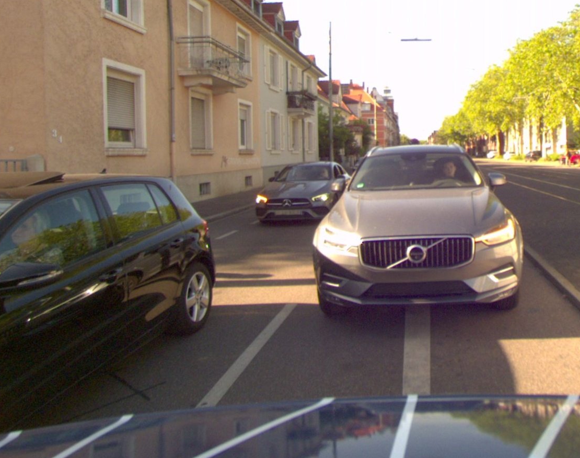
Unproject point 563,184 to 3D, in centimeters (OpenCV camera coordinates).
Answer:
(1134, -168, 1780)

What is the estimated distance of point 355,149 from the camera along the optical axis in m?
55.8

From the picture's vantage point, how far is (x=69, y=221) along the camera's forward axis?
3601 millimetres

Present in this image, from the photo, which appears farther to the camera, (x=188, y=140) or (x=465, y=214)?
(x=188, y=140)

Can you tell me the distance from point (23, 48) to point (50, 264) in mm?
8528

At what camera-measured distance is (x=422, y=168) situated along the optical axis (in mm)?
5479

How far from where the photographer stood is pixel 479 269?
364 centimetres

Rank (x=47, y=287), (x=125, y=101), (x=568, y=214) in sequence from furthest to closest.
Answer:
(x=125, y=101), (x=568, y=214), (x=47, y=287)

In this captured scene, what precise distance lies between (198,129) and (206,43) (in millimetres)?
3058

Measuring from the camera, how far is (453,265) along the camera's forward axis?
370 cm

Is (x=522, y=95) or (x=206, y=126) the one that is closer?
(x=206, y=126)

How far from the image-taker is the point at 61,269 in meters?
3.63

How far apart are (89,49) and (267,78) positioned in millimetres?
12649

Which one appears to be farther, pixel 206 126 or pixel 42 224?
pixel 206 126

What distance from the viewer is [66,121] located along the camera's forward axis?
11.2m

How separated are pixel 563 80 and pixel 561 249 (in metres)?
43.9

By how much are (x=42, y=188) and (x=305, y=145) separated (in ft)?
69.3

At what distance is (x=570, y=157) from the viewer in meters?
38.0

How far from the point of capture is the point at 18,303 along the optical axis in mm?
2967

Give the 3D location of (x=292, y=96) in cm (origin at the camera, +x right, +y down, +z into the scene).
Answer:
(30, -747, 2710)

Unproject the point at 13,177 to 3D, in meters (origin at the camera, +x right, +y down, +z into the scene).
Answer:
(-5.09, -1.09, 10.82)

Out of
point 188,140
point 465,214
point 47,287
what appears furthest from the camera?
point 188,140

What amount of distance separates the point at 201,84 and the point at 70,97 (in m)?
4.95
